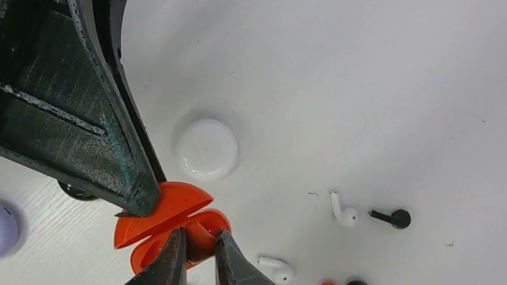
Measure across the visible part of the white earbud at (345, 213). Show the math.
Physical size ≈ 2.8 cm
Edge pixels: (331, 199), (355, 224)
Apparent size = √((355 - 331)² + (224 - 199)²) = 35 px
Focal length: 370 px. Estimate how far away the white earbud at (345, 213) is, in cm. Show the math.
Distance = focal length × physical size / apparent size = 370 × 2.8 / 35 = 29.6 cm
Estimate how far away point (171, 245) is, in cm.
12.3
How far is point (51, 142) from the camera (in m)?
0.144
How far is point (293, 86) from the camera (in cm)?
30.5
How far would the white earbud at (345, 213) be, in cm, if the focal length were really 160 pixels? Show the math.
Distance = focal length × physical size / apparent size = 160 × 2.8 / 35 = 12.8 cm
